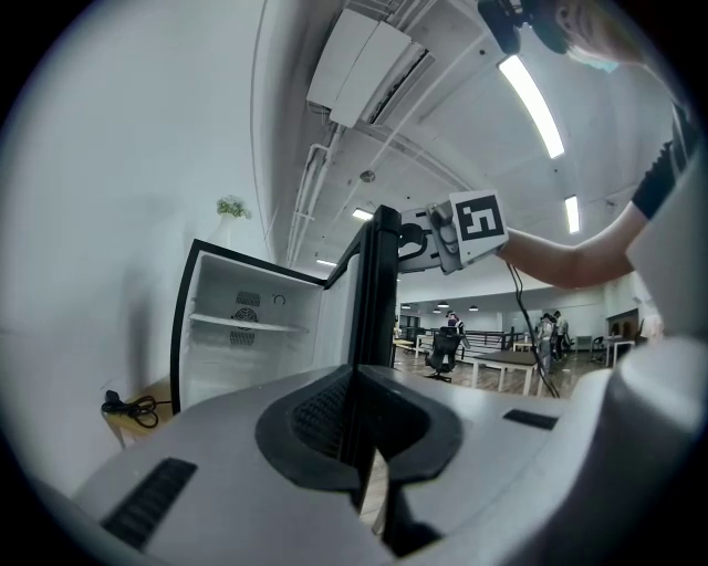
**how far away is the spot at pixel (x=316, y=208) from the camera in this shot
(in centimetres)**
Around 392.1 cm.

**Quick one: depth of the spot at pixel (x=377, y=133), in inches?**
The camera is 70.1 in from the spot at pixel (x=377, y=133).

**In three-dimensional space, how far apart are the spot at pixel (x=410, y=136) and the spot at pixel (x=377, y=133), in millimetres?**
I'd say 448 mm.

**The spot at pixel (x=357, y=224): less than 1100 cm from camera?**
yes

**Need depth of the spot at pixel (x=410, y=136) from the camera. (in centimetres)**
I'd say 174.5 cm.

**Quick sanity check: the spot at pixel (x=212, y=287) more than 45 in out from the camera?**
no

